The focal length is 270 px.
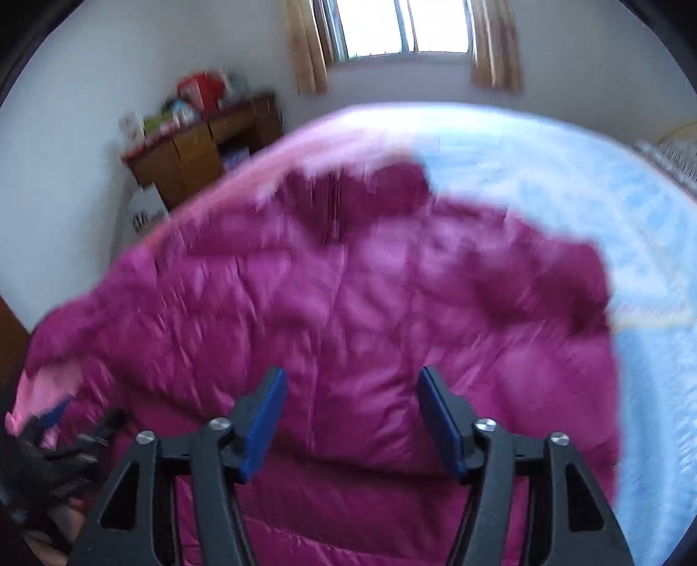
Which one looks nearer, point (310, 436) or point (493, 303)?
point (310, 436)

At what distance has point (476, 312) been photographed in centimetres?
14.6

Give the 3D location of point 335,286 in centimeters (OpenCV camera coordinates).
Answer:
(-0.8, 0.2, 17.4)

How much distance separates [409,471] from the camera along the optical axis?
0.091 m

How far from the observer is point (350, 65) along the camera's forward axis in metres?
1.382

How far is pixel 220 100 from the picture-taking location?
154.2cm

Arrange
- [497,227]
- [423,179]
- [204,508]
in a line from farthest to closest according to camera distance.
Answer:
1. [423,179]
2. [497,227]
3. [204,508]

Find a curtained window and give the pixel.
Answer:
(404, 30)

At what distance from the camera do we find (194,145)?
1.198 metres

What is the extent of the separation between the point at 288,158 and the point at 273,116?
5.651 ft

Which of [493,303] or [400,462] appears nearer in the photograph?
[400,462]

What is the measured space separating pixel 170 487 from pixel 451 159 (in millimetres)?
433

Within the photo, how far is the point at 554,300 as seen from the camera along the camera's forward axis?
0.433ft

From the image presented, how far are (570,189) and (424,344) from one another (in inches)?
12.43

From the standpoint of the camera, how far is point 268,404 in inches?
3.43

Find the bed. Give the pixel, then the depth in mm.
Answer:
(567, 173), 285 mm

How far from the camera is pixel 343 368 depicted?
13.0 centimetres

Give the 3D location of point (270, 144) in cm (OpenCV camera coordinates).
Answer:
(-58.6, -104.9, 178.7)

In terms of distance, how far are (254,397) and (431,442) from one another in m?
0.076
